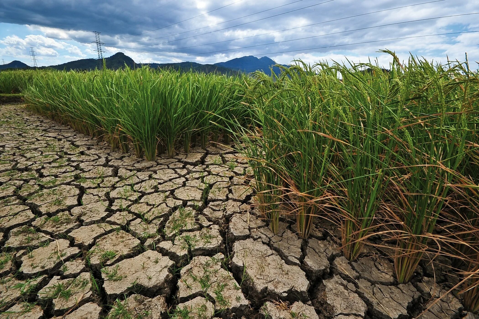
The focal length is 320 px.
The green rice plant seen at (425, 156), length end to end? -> 0.90 m
